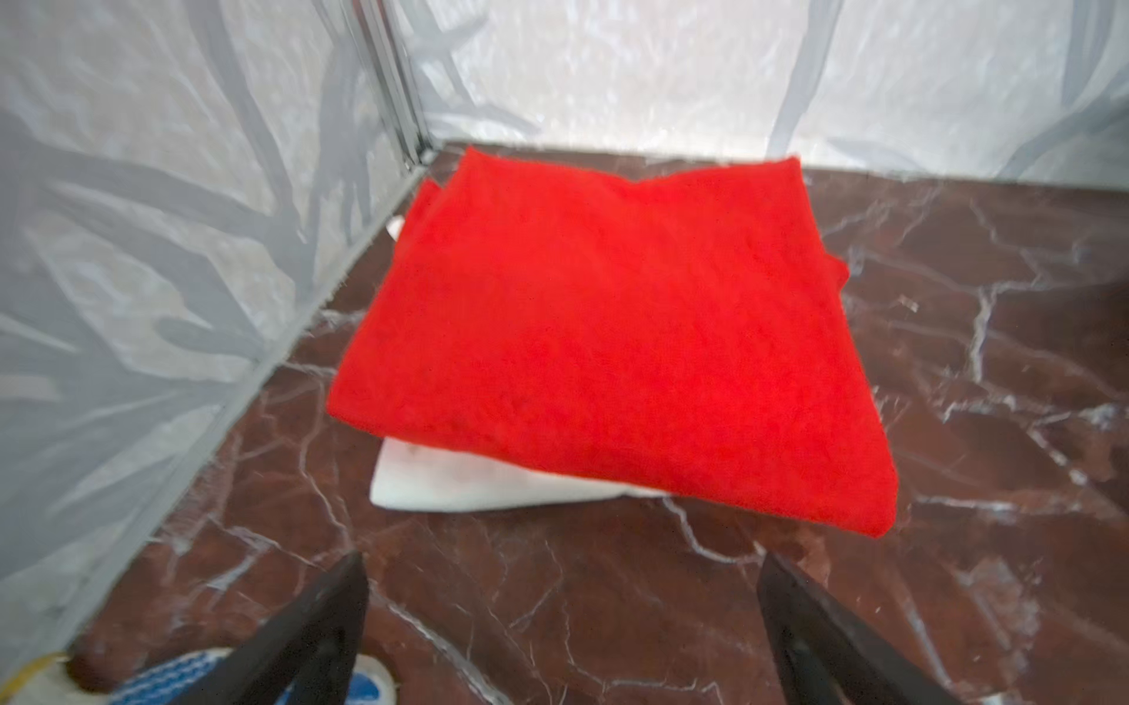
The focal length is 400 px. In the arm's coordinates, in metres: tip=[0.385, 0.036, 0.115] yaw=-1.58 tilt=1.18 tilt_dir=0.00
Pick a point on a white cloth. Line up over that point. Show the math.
White cloth: pixel (425, 478)
Spot straight below the gripper: (568, 639)
Offset right in the picture: about -0.064 m
Offset up in the picture: about 0.055 m
Picture right, in the arm's axes = (cos(yaw), sin(yaw)) = (cos(-1.58), sin(-1.58)) = (-0.009, -1.000)
Picture up, in the arm's axes = (-sin(yaw), cos(yaw)) = (1.000, -0.009)
Move = offset right * picture right + offset up * picture up = -0.064 * (-0.009, -1.000) + 0.055 * (1.000, -0.009) = (0.056, 0.064) m
Target = tip + move = (0.385, 0.036) + (0.056, 0.064) = (0.441, 0.100) m
Length of the move = sqrt(0.056^2 + 0.064^2) = 0.085 m
Lined up already (within 0.02 m)? 0.085 >= 0.02, so no
